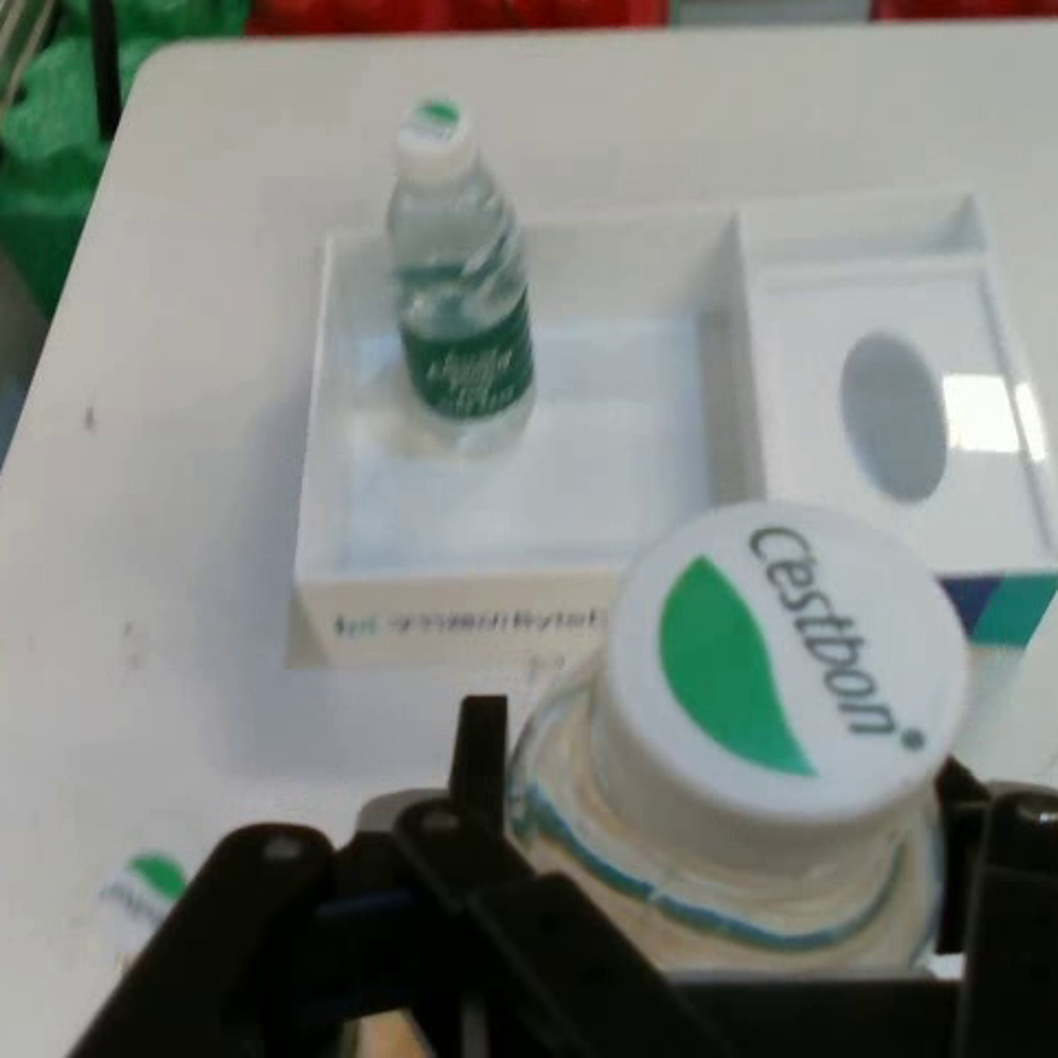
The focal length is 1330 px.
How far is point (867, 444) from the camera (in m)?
0.55
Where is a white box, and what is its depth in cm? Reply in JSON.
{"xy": [679, 364], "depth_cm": 67.0}
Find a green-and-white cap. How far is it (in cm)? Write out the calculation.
Position in the image: (435, 148)
Edge pixels: (436, 100), (436, 184)
Size in the image = 184 - 100 = 84 px
Physical size: about 3.2 cm
Distance = focal length * physical size / size in the image = 1330 * 3.2 / 84 = 50.7 cm
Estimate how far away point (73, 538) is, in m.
0.67
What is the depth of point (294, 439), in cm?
68.2
